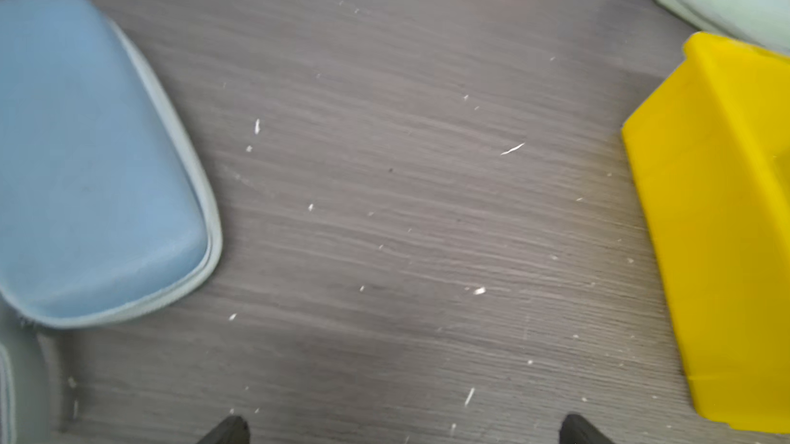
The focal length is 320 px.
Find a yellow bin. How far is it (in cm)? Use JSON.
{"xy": [736, 138], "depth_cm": 18.9}
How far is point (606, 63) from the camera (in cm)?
32.0
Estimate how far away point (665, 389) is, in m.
0.198
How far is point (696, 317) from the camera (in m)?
0.201
